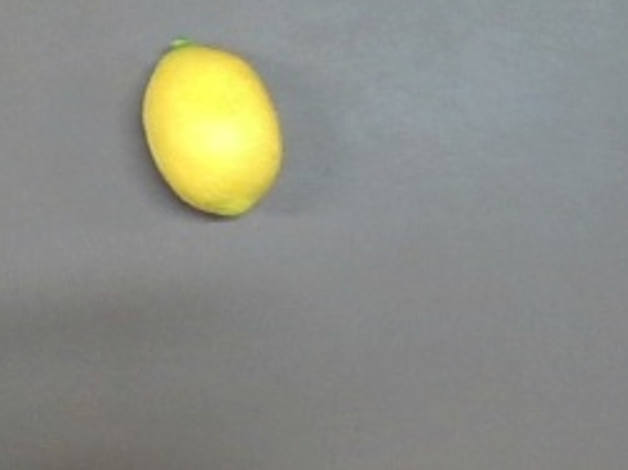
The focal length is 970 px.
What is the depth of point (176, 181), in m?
0.48
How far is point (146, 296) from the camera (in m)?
0.53
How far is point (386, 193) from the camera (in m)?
0.52
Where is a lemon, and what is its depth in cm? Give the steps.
Location: (211, 128)
Edge pixels: (196, 210), (228, 51)
Apparent span = √((228 − 196)² + (210 − 51)²) = 162 px
Physical span ≈ 7.7 cm
Distance from the camera = focal length × physical span ÷ apparent span = 970 × 7.7 ÷ 162 = 46.1 cm
